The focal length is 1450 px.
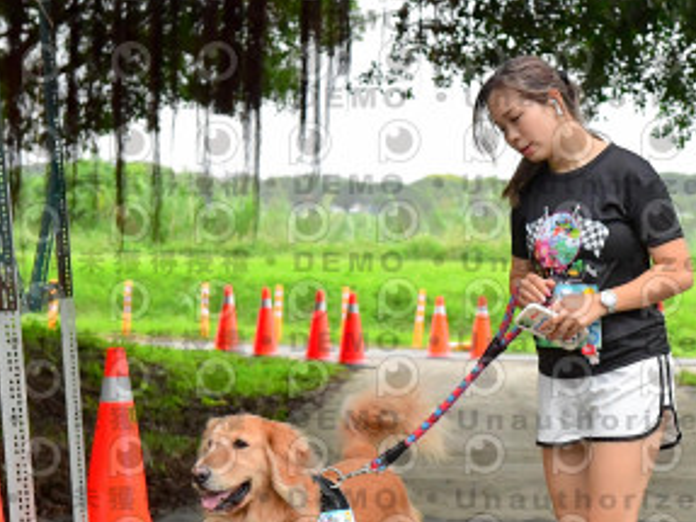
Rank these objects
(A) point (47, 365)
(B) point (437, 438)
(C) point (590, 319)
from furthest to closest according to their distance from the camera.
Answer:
(A) point (47, 365), (B) point (437, 438), (C) point (590, 319)

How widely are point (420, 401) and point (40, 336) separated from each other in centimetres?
1009

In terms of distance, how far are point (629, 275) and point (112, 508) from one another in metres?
3.75

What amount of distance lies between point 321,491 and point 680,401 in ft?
36.3

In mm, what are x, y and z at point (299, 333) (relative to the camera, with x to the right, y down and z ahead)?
(-732, 1118, 22456)

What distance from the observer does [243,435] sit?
4.36 m

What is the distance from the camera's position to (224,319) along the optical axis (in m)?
19.1

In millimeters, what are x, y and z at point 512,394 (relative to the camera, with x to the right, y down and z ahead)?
(1720, 1395, 15033)

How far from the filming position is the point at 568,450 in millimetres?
4195

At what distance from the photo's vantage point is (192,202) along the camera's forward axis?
1104 cm

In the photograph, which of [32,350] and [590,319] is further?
[32,350]

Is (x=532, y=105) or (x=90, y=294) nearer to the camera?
(x=532, y=105)

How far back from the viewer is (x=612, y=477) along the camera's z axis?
403 centimetres

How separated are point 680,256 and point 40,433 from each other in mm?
7510

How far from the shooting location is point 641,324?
161 inches

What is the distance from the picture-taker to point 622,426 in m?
4.03

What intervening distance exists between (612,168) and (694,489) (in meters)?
5.43

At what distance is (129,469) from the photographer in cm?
716

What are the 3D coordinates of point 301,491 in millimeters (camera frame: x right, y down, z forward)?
(-137, 698, 4430)

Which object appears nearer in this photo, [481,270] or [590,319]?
[590,319]

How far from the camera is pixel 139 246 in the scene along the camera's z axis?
14.0 metres

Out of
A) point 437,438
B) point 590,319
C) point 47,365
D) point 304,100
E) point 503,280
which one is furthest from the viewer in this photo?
point 503,280

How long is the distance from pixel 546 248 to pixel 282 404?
30.8ft
